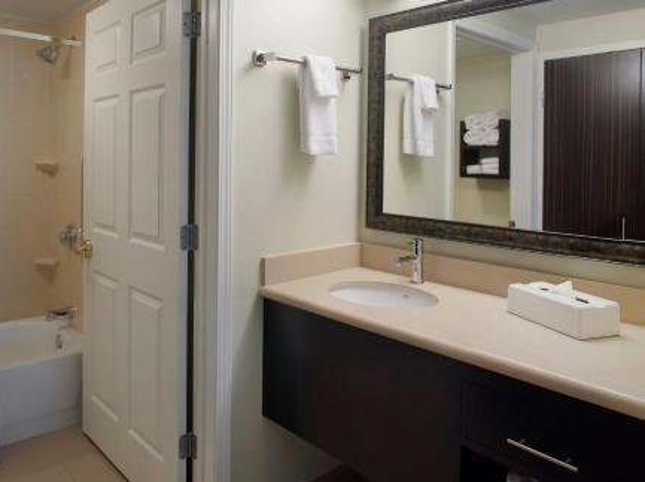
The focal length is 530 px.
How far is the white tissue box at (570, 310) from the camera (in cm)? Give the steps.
Edges: (508, 286), (620, 329)
Actual span ≈ 30.4 cm
Span in the image = √((620 − 508)² + (329 − 286)²) = 120 px
Depth = focal length × actual span / span in the image = 530 × 30.4 / 120 = 134.3 cm
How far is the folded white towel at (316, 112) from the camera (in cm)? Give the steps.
Edges: (319, 55), (319, 156)
Actual span ≈ 35.5 cm
Span in the image = 156 − 55 = 101 px
Depth = focal length × actual span / span in the image = 530 × 35.5 / 101 = 186.3 cm
